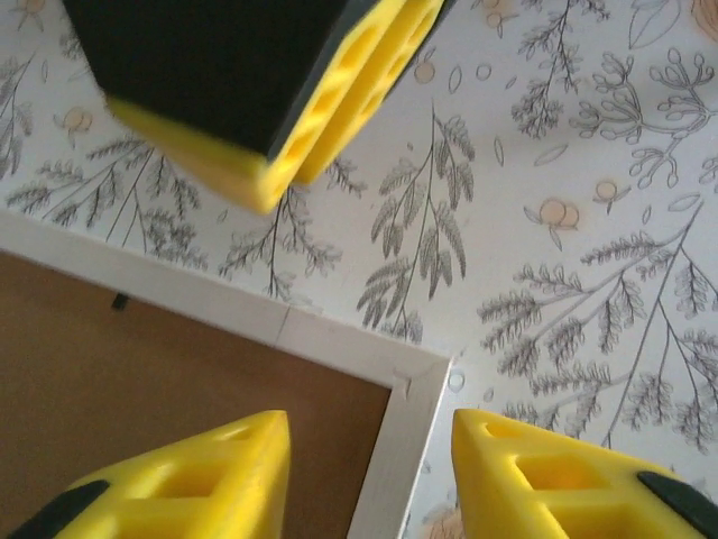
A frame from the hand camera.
Operator: What is the depth value of the spot at (x=310, y=195)?
Robot: 16.9 centimeters.
Operator: Say how far the spot at (x=649, y=422) is from the spot at (x=597, y=145).
Robot: 9.8 centimeters.
Operator: how far away is the spot at (x=484, y=481) from the camera in this shot
Robot: 7.0 centimeters.
Operator: What's the straight distance from the spot at (x=310, y=195) over to the spot at (x=585, y=168)?
Robot: 10.3 centimeters.
Operator: What's the range from the camera to the spot at (x=585, y=168)?
Robot: 15.9 centimeters.
Operator: Which one's further back, the spot at (x=401, y=45) or the spot at (x=597, y=145)?
Robot: The spot at (x=597, y=145).
